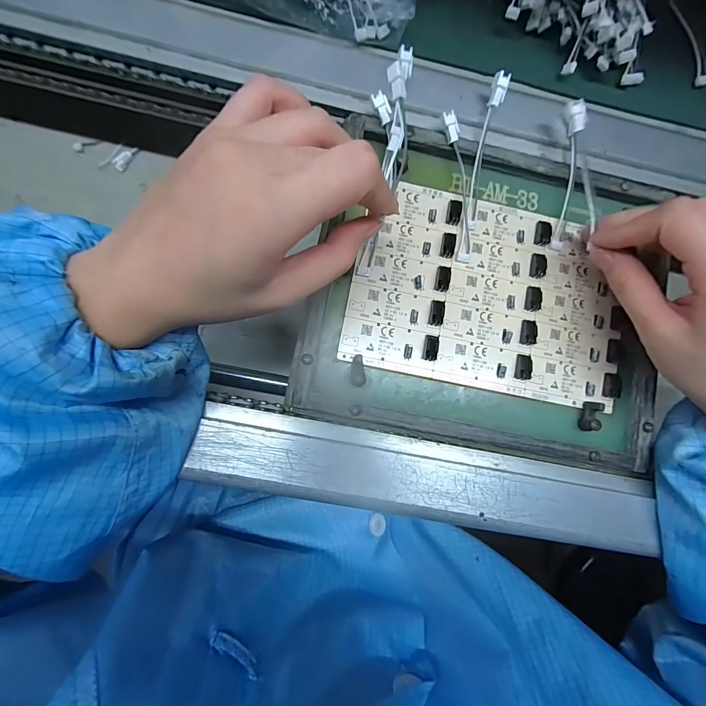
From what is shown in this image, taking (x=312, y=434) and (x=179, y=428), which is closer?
(x=179, y=428)

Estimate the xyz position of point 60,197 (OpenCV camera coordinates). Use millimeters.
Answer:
(-275, -146, 337)

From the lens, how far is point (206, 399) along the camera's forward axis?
22.4 centimetres

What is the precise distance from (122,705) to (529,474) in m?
0.24

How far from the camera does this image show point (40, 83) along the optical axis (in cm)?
27.0

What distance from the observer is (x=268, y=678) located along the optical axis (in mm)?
213

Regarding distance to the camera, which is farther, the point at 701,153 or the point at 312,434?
the point at 701,153

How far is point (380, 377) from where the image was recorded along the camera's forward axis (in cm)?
23.9

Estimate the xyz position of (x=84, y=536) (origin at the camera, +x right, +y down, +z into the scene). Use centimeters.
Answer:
(-14.2, 9.7, 18.9)

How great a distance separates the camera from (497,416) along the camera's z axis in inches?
9.66

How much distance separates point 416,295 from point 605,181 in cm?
16.2

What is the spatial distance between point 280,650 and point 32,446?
0.635 ft

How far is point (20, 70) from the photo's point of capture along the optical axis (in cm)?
26.2

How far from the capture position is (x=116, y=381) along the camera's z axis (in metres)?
0.15

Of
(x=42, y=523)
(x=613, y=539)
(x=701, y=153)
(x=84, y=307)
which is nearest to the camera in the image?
(x=84, y=307)

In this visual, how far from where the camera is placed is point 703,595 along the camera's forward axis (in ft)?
0.71

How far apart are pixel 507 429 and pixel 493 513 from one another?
55 millimetres

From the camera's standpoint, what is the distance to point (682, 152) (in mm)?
271

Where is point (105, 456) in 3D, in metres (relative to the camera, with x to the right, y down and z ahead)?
(-0.123, 0.051, 0.177)

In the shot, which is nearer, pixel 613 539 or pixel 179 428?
pixel 179 428

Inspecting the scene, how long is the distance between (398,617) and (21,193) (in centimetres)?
49.6

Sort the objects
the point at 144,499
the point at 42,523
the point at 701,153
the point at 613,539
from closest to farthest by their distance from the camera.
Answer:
the point at 42,523 → the point at 144,499 → the point at 613,539 → the point at 701,153

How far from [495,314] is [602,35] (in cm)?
20.2
